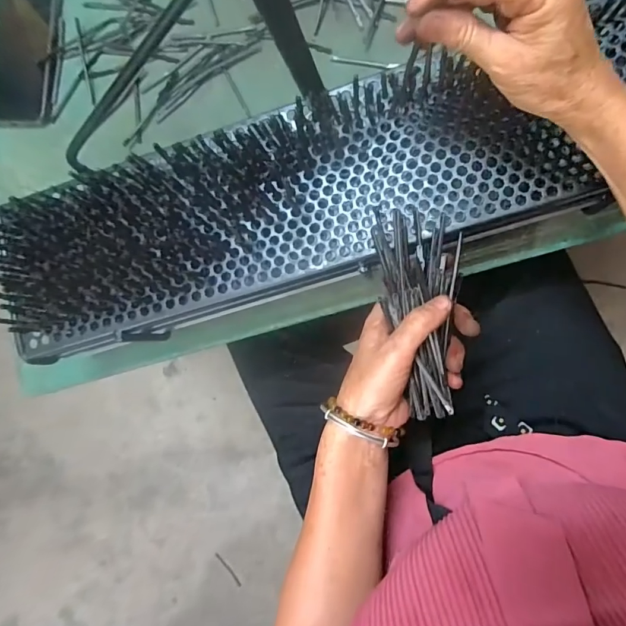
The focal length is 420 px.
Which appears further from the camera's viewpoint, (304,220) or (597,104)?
(304,220)

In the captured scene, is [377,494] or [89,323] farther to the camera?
[89,323]

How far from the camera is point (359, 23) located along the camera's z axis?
0.417 m

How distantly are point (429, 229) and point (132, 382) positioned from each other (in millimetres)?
1012

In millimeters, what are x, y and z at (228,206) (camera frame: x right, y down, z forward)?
(-68, -89, 354)

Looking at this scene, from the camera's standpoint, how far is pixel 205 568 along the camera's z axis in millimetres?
1167

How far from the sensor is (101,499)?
3.966ft

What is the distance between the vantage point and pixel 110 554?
1.220m

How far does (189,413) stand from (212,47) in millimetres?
871

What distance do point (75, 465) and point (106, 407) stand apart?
0.695ft

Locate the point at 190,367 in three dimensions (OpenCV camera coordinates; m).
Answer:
(-0.302, 0.137, 1.121)

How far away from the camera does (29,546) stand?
1274 mm

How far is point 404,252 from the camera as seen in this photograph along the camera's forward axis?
1.039 ft

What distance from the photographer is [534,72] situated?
8.84 inches

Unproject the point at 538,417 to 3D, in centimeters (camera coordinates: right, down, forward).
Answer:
(22.1, 10.2, 39.2)

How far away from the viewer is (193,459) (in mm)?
1139

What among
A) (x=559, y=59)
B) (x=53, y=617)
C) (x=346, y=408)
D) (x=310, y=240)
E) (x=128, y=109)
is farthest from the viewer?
(x=53, y=617)

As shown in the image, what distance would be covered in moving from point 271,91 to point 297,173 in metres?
0.160

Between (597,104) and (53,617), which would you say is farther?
(53,617)

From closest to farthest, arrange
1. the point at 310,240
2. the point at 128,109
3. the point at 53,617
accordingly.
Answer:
the point at 310,240, the point at 128,109, the point at 53,617

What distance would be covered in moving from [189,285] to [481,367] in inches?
11.80

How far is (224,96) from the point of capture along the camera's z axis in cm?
45.1

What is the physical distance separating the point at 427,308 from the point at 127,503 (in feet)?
3.825
